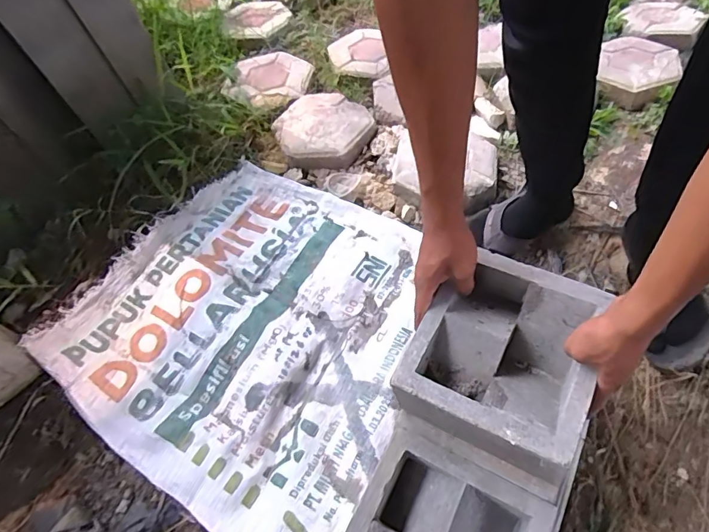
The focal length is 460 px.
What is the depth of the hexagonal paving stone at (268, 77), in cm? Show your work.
Edges: (224, 83), (310, 83)
Physical span ≈ 20.4 cm
Apparent span = 310 - 224 = 86 px
Distance = focal length * physical span / apparent span = 460 * 20.4 / 86 = 109.1 cm
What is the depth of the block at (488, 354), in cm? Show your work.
Edges: (410, 339), (586, 427)
Physical span ≈ 22.7 cm
Apparent span = sqrt((586 - 410)^2 + (427 - 339)^2) = 197 px
Distance = focal length * physical span / apparent span = 460 * 22.7 / 197 = 53.0 cm
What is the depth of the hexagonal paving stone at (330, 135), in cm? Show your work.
Edges: (272, 128), (376, 128)
Physical span ≈ 22.7 cm
Apparent span = 376 - 272 = 104 px
Distance = focal length * physical span / apparent span = 460 * 22.7 / 104 = 100.4 cm
